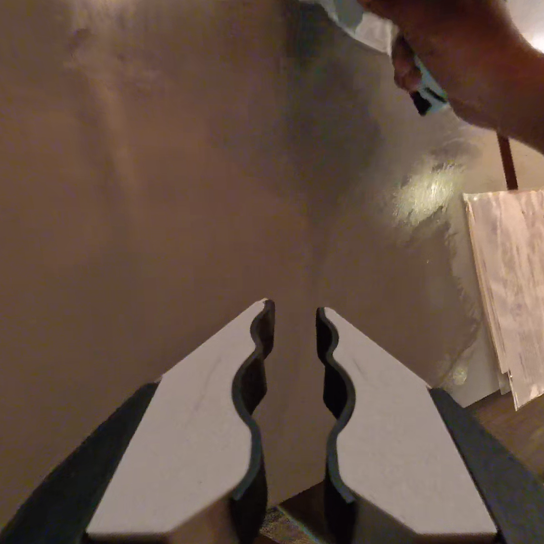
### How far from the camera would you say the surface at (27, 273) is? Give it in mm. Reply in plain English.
It's about 222 millimetres away.

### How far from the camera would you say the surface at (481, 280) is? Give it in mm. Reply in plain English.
It's about 391 millimetres away.

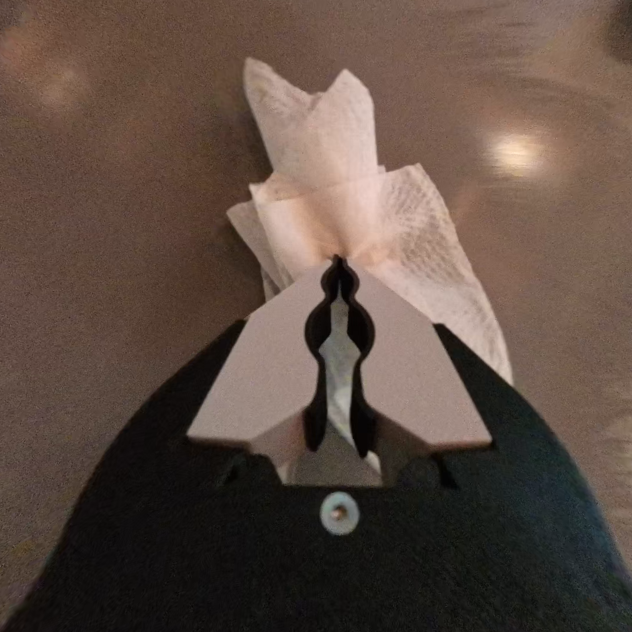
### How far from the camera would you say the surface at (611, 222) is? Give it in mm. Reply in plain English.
It's about 151 millimetres away.

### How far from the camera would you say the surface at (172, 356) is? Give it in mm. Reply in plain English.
It's about 156 millimetres away.

